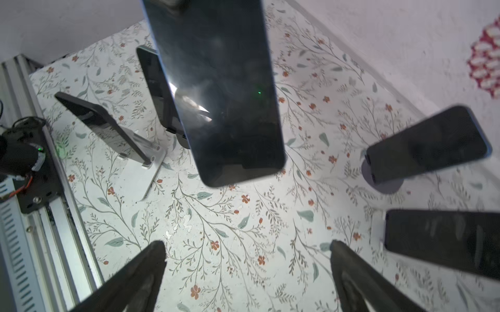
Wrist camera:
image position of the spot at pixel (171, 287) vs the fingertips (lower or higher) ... lower
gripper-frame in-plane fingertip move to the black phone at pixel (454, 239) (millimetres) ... right by 267, then down by 110
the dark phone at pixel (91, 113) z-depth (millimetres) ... 218
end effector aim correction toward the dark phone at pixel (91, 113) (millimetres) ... left by 194, then up by 29
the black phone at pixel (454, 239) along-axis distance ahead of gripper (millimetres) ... 88
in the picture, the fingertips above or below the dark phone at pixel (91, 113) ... below
